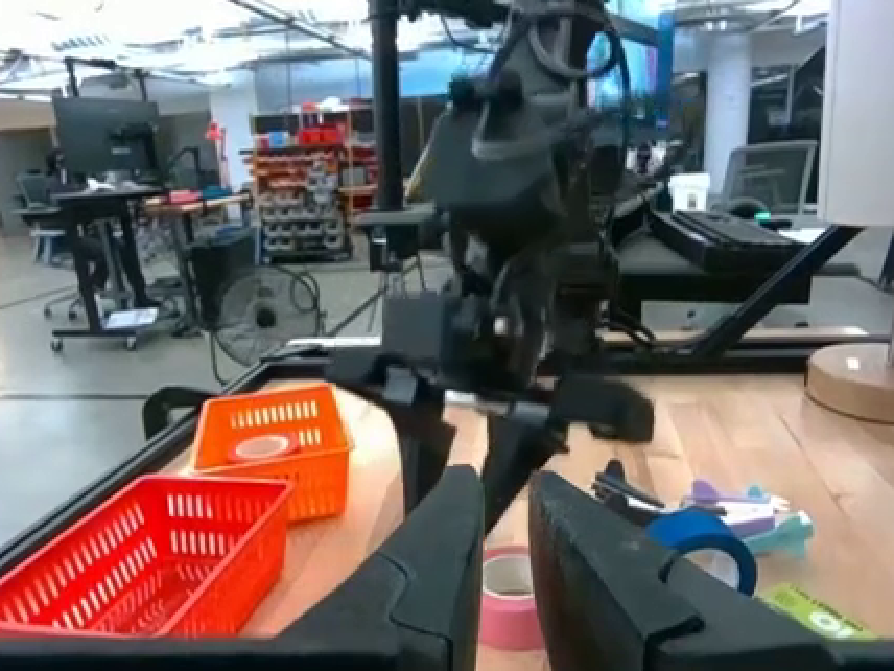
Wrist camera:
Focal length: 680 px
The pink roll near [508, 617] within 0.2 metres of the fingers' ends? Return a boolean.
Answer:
false
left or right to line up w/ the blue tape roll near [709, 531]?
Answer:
right
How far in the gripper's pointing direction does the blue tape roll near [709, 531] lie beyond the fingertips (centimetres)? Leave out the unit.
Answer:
23.3
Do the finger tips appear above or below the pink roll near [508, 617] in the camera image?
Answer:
above
